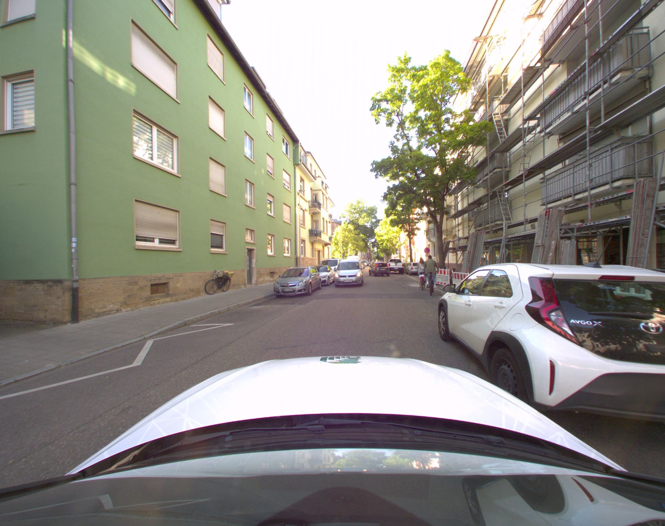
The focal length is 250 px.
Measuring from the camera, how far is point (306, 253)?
28006mm

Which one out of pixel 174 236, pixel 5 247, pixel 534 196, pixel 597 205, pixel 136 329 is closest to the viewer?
pixel 136 329

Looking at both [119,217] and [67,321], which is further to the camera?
[119,217]

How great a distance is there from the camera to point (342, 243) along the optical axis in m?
60.2

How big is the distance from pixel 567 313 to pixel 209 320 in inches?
309

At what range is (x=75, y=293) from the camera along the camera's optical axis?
6513 millimetres

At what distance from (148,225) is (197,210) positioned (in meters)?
2.55

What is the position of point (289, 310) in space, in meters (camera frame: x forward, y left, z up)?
(8.28, 1.57, -1.62)

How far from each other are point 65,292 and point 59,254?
996 millimetres

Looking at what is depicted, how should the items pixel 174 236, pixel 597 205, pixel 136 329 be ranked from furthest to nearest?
1. pixel 174 236
2. pixel 597 205
3. pixel 136 329

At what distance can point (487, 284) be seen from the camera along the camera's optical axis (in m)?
3.27

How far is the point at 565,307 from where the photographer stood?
84.3 inches

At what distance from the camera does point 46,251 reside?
6.51m

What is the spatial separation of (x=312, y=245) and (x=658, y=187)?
27.6 m

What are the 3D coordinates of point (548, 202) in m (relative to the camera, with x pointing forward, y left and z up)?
(9.60, -8.18, 2.24)

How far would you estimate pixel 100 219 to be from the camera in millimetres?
7156

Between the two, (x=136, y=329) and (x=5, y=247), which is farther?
(x=5, y=247)

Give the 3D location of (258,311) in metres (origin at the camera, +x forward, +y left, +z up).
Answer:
(8.42, 2.67, -1.66)

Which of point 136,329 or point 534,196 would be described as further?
point 534,196

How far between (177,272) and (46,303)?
12.1 feet

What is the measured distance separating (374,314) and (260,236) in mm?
12097

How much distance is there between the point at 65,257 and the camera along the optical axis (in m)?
6.43

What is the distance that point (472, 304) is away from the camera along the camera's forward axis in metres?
3.40
